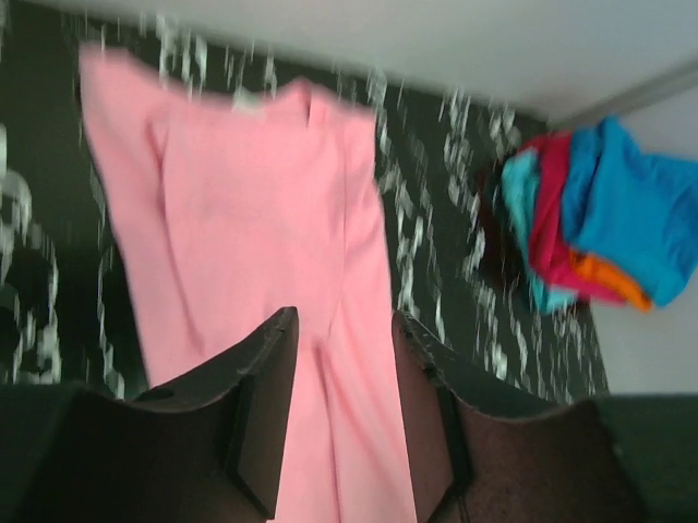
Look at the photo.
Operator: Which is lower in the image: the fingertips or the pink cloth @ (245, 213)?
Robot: The fingertips.
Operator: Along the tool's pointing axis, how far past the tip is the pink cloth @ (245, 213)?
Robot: 179mm.
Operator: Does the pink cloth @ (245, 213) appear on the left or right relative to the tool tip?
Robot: Left.
